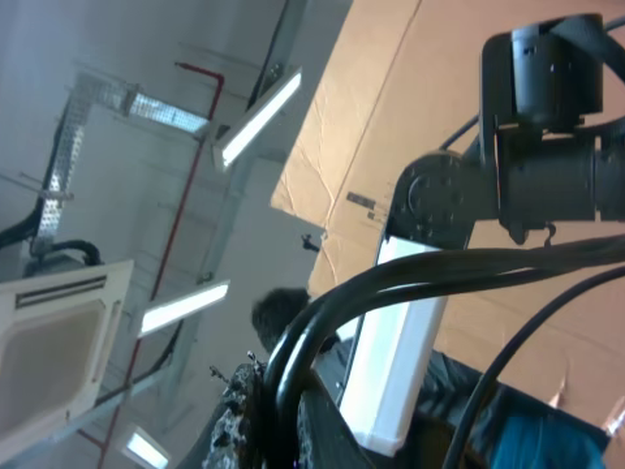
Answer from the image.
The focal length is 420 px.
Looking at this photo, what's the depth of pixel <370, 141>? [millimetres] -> 1019 millimetres.
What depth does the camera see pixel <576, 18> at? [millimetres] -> 253 millimetres.
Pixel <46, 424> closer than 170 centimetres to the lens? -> No.
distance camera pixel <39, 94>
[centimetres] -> 248.4 centimetres.
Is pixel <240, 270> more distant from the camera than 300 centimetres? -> Yes.
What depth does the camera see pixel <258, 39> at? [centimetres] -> 409.2 centimetres.
